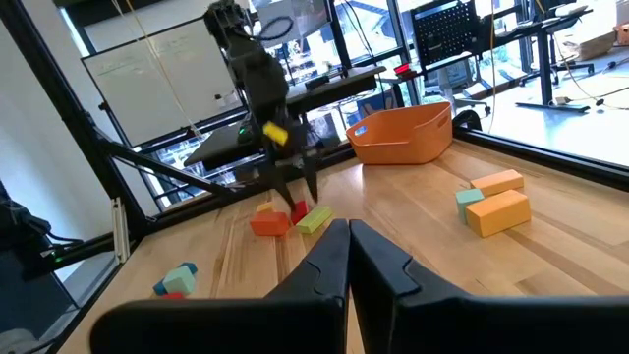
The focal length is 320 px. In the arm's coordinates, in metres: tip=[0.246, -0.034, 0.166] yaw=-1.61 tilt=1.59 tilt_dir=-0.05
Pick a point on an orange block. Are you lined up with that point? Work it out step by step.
Orange block: pixel (501, 211)
Spot straight below the gripper: below the picture
Offset right in the picture ≈ 0.150 m
Offset up in the picture ≈ 0.223 m
Picture right, in the arm's axes = (cos(yaw), sin(yaw)) = (cos(-1.61), sin(-1.61)) = (-0.039, -0.999)
Picture up, in the arm's axes = (-sin(yaw), cos(yaw)) = (0.999, -0.039)
Move = offset right · picture right + offset up · picture up = 0.150 · (-0.039, -0.999) + 0.223 · (0.999, -0.039) = (0.217, -0.159) m
New position = tip + move = (0.246, -0.034) + (0.217, -0.159) = (0.463, -0.193) m
Distance to move = √(0.217² + (-0.159)²) = 0.269 m
Lined up (within 0.02 m)? 0.269 ≥ 0.02, so no
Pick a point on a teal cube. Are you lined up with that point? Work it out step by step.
Teal cube: pixel (178, 281)
Spot straight below the gripper: below the picture
Offset right in the picture ≈ -0.268 m
Offset up in the picture ≈ 0.275 m
Picture right, in the arm's axes = (cos(yaw), sin(yaw)) = (cos(-1.61), sin(-1.61)) = (-0.039, -0.999)
Picture up, in the arm's axes = (-sin(yaw), cos(yaw)) = (0.999, -0.039)
Move = offset right · picture right + offset up · picture up = -0.268 · (-0.039, -0.999) + 0.275 · (0.999, -0.039) = (0.285, 0.257) m
New position = tip + move = (0.246, -0.034) + (0.285, 0.257) = (0.531, 0.223) m
Distance to move = √(0.285² + 0.257²) = 0.384 m
Lined up (within 0.02 m)? 0.384 ≥ 0.02, so no
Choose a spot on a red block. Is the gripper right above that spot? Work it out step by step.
Red block: pixel (269, 224)
Spot straight below the gripper: below the picture
Offset right in the picture ≈ -0.147 m
Offset up in the picture ≈ 0.372 m
Picture right, in the arm's axes = (cos(yaw), sin(yaw)) = (cos(-1.61), sin(-1.61)) = (-0.039, -0.999)
Picture up, in the arm's axes = (-sin(yaw), cos(yaw)) = (0.999, -0.039)
Move = offset right · picture right + offset up · picture up = -0.147 · (-0.039, -0.999) + 0.372 · (0.999, -0.039) = (0.377, 0.132) m
New position = tip + move = (0.246, -0.034) + (0.377, 0.132) = (0.623, 0.098) m
Distance to move = √(0.377² + 0.132²) = 0.399 m
Lined up (within 0.02 m)? 0.399 ≥ 0.02, so no
